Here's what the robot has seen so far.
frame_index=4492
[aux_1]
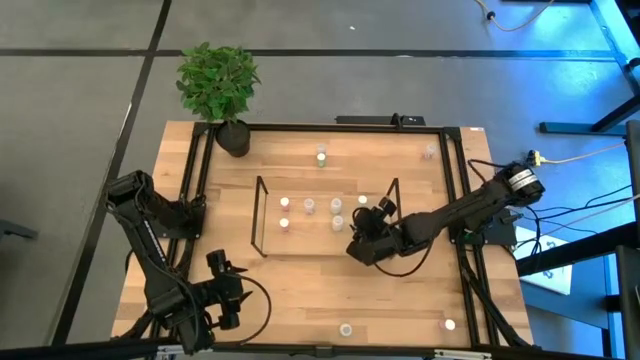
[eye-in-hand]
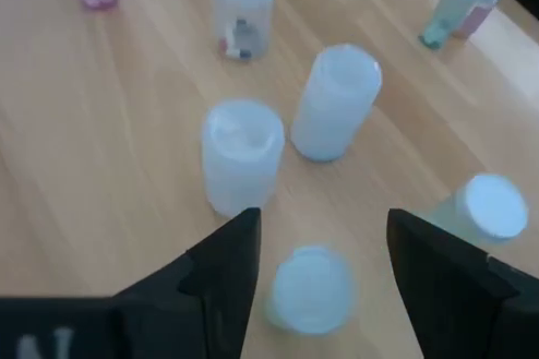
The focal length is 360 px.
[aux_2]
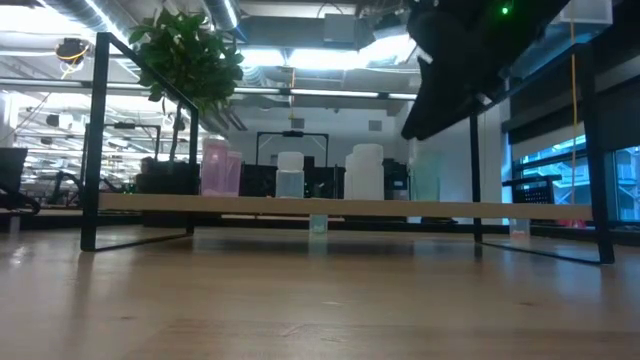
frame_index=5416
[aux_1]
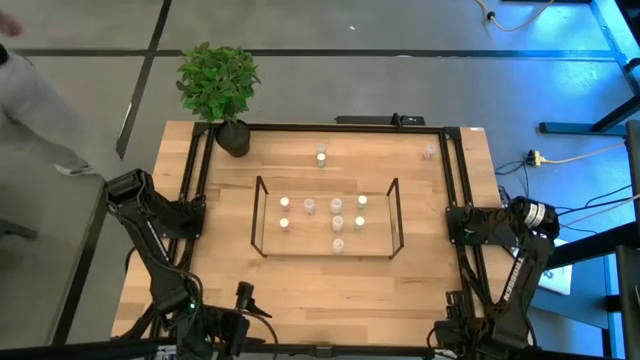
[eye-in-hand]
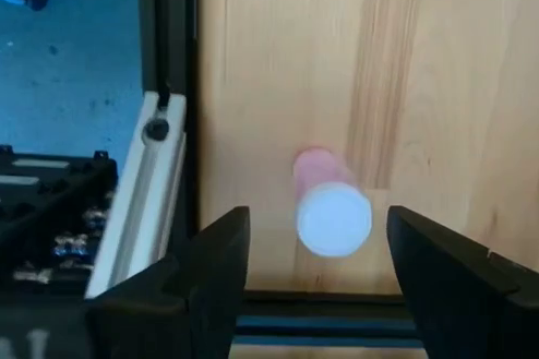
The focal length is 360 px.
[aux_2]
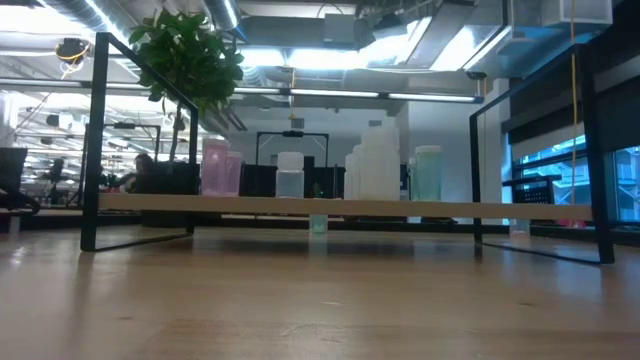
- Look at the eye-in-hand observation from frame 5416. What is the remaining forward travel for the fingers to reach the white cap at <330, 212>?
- About 0.6 cm
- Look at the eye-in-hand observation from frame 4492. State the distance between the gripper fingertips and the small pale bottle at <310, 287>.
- About 2.3 cm
